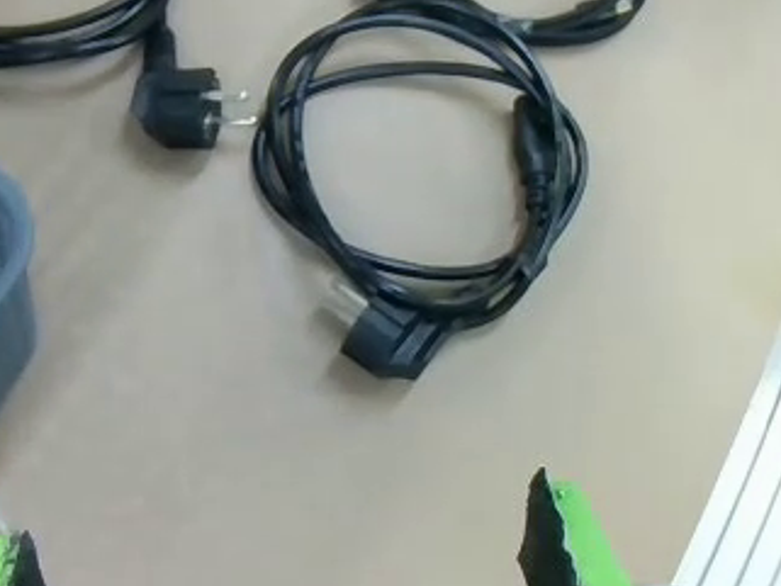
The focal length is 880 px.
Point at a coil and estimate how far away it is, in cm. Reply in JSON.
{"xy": [426, 183], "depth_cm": 41.8}
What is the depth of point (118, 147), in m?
0.395
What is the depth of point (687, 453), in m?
0.409
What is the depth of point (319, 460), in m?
0.377
